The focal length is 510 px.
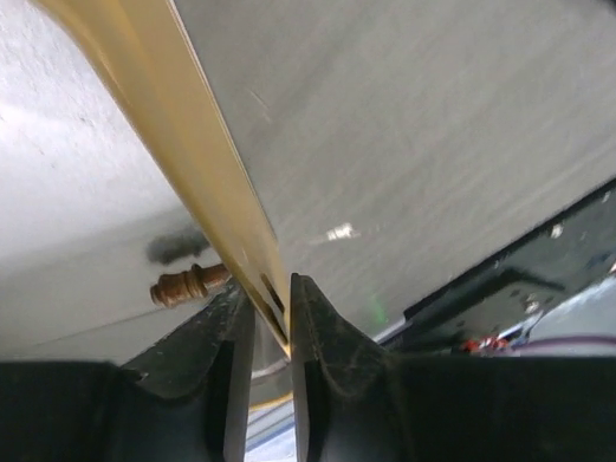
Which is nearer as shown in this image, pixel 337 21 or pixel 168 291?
pixel 337 21

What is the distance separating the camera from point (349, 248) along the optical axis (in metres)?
0.231

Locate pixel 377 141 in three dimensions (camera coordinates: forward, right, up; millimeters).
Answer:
(173, 23, 30)

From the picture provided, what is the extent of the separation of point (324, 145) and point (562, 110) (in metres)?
0.087

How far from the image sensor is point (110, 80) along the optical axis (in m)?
0.120

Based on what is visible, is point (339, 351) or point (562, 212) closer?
point (339, 351)

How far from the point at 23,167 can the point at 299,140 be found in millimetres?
82

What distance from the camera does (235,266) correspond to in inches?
5.33

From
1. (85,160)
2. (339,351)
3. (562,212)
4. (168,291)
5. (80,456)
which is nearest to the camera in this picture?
(80,456)

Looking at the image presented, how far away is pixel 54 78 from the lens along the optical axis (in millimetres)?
120

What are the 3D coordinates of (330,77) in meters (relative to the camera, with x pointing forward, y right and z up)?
(0.144, 0.006, 0.043)

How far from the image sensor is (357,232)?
0.723ft

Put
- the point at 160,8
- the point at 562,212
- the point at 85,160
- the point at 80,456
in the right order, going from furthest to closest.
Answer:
the point at 562,212
the point at 85,160
the point at 160,8
the point at 80,456

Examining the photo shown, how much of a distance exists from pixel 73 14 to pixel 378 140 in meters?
0.101

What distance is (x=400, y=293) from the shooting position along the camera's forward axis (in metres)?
0.290

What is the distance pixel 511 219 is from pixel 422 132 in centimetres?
9.5

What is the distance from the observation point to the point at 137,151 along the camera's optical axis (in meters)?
0.147

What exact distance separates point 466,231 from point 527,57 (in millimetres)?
103

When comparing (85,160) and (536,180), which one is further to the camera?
(536,180)

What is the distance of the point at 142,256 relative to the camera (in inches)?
7.64

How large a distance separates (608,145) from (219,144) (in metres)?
0.160

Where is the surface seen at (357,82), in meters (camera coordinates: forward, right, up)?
(0.148, 0.014, 0.043)

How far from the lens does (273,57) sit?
0.133 meters
